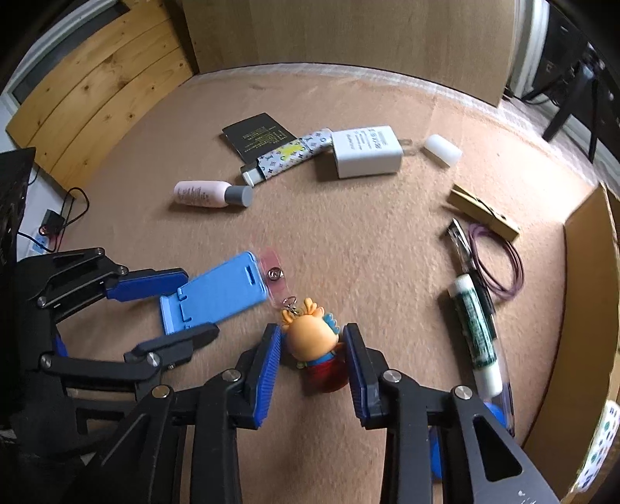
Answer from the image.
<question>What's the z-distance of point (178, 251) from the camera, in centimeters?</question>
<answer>16.7 centimeters, roughly.</answer>
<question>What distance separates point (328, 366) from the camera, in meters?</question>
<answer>The camera is 0.110 meters from point (328, 366).</answer>
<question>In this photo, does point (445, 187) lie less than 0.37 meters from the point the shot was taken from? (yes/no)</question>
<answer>yes</answer>
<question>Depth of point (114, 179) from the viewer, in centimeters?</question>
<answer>Roughly 24.6 centimeters.</answer>
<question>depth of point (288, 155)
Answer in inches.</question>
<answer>It's 6.7 inches away.</answer>
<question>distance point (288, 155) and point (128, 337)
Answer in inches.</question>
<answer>Close to 7.8 inches.</answer>
